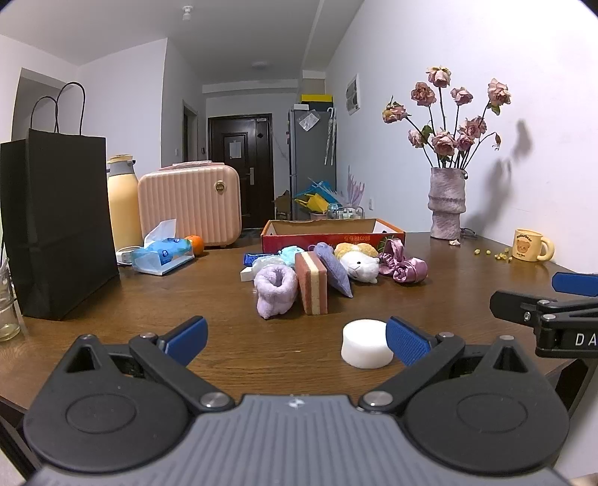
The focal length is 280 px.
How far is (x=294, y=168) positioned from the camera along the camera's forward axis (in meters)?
3.297

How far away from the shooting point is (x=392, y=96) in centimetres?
157.3

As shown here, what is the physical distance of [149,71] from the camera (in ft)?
7.719

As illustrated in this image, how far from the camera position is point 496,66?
0.647 metres

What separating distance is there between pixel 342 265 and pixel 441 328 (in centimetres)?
23.0

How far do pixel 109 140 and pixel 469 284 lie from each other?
11.391 ft

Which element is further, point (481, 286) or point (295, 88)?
point (295, 88)

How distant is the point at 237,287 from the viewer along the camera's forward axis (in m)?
0.511

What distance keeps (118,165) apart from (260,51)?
3.382 metres

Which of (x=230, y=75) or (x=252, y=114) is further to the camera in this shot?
(x=252, y=114)

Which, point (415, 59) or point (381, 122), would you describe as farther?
point (381, 122)

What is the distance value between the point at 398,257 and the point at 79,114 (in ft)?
12.412

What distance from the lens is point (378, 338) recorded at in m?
0.280

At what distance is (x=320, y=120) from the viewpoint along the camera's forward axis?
3.170 metres

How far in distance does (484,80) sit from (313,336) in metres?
1.093

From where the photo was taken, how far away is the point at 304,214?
133.56 inches

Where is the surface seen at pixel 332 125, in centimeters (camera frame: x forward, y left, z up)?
(318.7, -43.0, 153.0)

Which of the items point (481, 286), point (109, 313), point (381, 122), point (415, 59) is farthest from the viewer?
point (381, 122)

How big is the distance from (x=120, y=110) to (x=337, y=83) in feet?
8.481

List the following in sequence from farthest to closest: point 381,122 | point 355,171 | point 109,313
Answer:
point 355,171
point 381,122
point 109,313

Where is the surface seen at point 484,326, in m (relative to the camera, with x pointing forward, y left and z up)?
(0.327, -0.270, -0.111)

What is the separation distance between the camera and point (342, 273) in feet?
1.523

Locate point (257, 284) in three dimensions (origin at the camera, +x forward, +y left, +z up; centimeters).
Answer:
(40.1, 5.8, -5.0)
